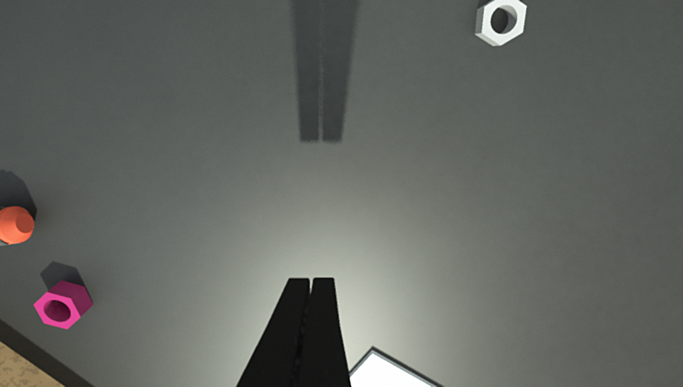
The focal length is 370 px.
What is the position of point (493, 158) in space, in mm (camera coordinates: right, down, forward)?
(56, -13, 137)

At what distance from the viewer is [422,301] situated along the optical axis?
0.16 meters

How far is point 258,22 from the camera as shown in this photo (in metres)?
0.12

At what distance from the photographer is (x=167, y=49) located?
0.12 metres

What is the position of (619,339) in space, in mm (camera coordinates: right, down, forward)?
(125, 65, 166)

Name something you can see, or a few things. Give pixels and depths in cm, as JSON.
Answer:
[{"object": "nut", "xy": [511, 27], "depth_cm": 11.7}]

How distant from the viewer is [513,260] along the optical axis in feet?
0.50

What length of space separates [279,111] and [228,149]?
2.4 cm

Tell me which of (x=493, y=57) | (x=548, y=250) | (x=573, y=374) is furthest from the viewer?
(x=573, y=374)

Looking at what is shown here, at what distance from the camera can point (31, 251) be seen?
150 millimetres

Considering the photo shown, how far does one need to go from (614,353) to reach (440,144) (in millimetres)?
131

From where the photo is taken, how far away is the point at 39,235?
5.82 inches

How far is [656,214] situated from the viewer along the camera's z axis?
5.72 inches

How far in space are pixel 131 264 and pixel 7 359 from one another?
7.7cm

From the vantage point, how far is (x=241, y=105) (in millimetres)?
130

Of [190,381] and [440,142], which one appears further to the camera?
[190,381]

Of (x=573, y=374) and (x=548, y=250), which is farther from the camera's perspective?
(x=573, y=374)

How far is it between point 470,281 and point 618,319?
70 millimetres
